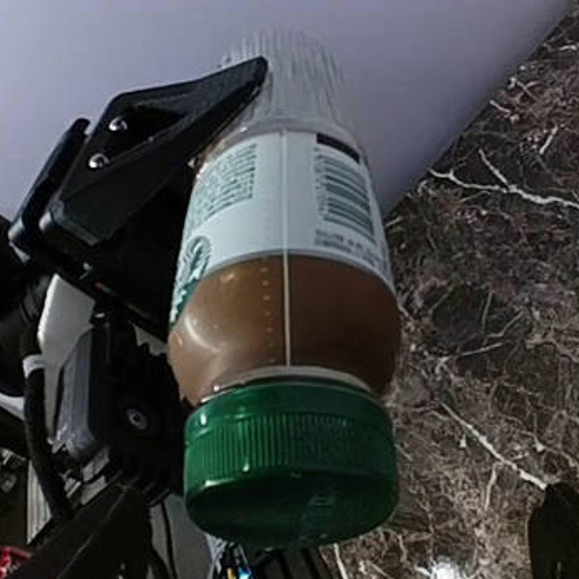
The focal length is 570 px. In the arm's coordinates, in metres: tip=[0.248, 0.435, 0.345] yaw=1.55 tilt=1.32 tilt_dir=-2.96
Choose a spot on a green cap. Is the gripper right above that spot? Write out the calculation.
Green cap: pixel (292, 459)
Spot straight below the gripper: (342, 518)
Error right in the image ≈ 0.003 m
Error up in the image ≈ 0.005 m
Image right, in the arm's axes = (cos(yaw), sin(yaw)) = (cos(1.55), sin(1.55)) = (0.021, 1.000)
Image up, in the arm's axes = (-sin(yaw), cos(yaw)) = (-1.000, 0.021)
Move = error right · image right + error up · image up = 0.003 · (0.021, 1.000) + 0.005 · (-1.000, 0.021) = (-0.005, 0.003) m
Goal = tip + move = (0.248, 0.435) + (-0.005, 0.003) = (0.243, 0.438) m
Length of the move = √((-0.005)² + 0.003²) = 0.006 m
Lined up (within 0.02 m)? 0.006 < 0.02, so yes
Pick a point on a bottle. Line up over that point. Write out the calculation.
Bottle: pixel (283, 338)
Spot straight below the gripper: (342, 518)
Error right in the image ≈ 0.000 m
Error up in the image ≈ 0.029 m
Image right, in the arm's axes = (cos(yaw), sin(yaw)) = (cos(1.55), sin(1.55)) = (0.021, 1.000)
Image up, in the arm's axes = (-sin(yaw), cos(yaw)) = (-1.000, 0.021)
Move = error right · image right + error up · image up = 0.000 · (0.021, 1.000) + 0.029 · (-1.000, 0.021) = (-0.029, 0.001) m
Goal = tip + move = (0.248, 0.435) + (-0.029, 0.001) = (0.219, 0.436) m
Length of the move = √((-0.029)² + 0.001²) = 0.029 m
Already lined up (within 0.02 m)? 0.029 ≥ 0.02, so no
